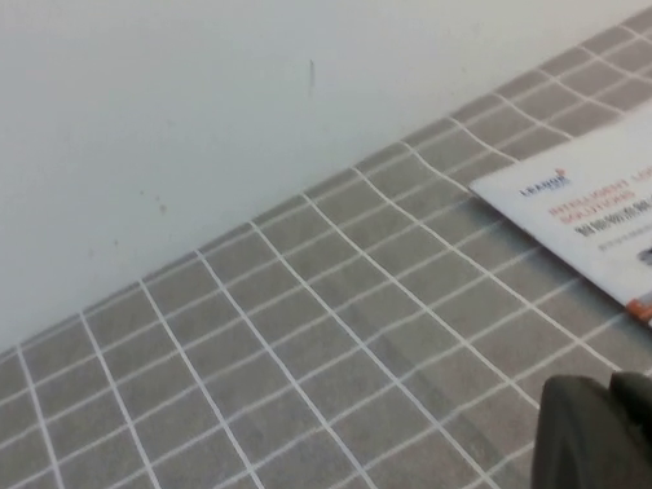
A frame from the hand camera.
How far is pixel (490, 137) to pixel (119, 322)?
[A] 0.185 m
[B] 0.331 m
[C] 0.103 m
[B] 0.331 m
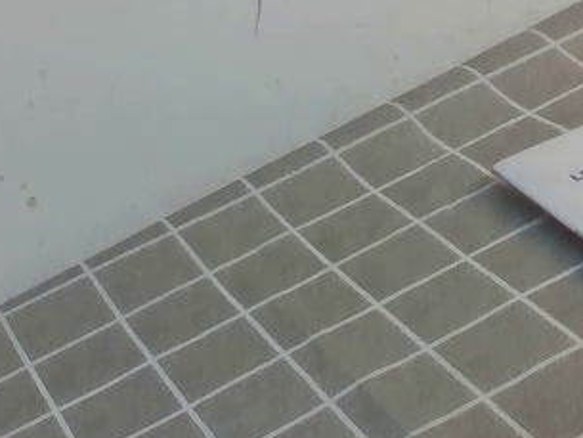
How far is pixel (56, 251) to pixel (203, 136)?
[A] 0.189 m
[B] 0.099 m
[B] 0.099 m
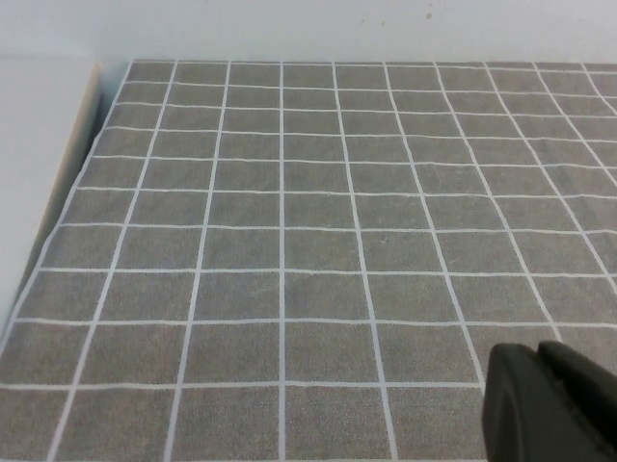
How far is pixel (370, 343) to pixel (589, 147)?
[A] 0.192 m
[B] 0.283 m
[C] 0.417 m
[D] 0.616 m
[B] 0.283 m
